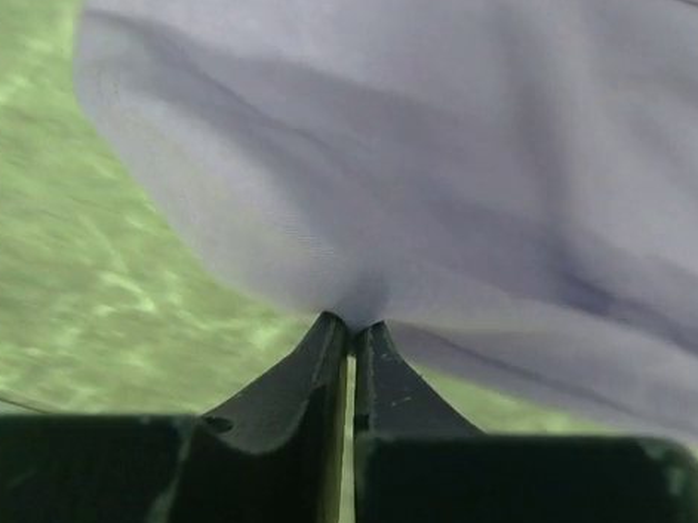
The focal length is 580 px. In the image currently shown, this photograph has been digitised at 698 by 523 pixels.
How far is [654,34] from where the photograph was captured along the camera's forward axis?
18.3 cm

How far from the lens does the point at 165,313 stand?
24.1 centimetres

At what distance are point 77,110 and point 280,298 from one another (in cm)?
9.6

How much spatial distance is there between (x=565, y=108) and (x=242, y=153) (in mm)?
110

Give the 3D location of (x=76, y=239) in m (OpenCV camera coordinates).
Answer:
(-0.104, -0.009, 0.225)

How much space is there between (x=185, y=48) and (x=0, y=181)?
8.8cm

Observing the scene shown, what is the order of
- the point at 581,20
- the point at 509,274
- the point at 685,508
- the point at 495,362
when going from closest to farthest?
the point at 685,508
the point at 581,20
the point at 509,274
the point at 495,362

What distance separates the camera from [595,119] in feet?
0.642

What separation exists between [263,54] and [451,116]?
66 mm

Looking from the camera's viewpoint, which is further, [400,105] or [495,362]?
[495,362]

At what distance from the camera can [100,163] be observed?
0.211 metres

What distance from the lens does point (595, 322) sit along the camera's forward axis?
0.225 meters

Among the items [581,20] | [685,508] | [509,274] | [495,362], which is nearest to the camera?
[685,508]

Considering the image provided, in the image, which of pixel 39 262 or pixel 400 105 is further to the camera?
pixel 39 262

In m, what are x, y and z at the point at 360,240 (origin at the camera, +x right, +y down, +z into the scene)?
(0.004, -0.007, 0.199)

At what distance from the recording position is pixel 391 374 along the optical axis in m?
0.098

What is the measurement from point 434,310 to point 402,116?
0.229 feet

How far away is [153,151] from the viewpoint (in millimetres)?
197

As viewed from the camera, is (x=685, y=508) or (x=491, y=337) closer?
(x=685, y=508)

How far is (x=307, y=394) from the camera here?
0.294ft

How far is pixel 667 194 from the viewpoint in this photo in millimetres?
208

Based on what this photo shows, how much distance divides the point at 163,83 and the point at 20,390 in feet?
0.526

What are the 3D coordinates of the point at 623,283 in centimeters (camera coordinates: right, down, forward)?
(10.8, 0.9, 22.2)
